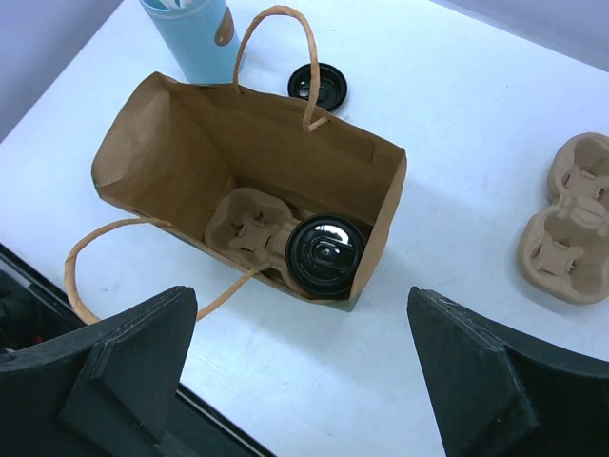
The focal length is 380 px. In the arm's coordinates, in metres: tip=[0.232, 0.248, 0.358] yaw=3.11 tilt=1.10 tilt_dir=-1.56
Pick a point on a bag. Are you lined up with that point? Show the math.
Bag: at (183, 145)
Spot straight below the gripper: (318, 299)
Offset right in the picture: about -0.127 m
Offset up in the picture: about 0.142 m
Picture right, in the arm's axes = (cos(yaw), sin(yaw)) = (cos(3.11), sin(3.11)) = (-1.000, 0.032)
Picture up, in the arm's axes = (-sin(yaw), cos(yaw)) = (-0.032, -1.000)
Move = offset right * picture right + offset up * picture up = -0.127 * (-1.000, 0.032) + 0.142 * (-0.032, -1.000) = (0.122, -0.146) m
Target = tip + move = (0.232, 0.248) + (0.122, -0.146) = (0.354, 0.102) m
Length of the move = sqrt(0.122^2 + (-0.146)^2) = 0.190 m
Lined up (within 0.02 m)? 0.190 >= 0.02, so no
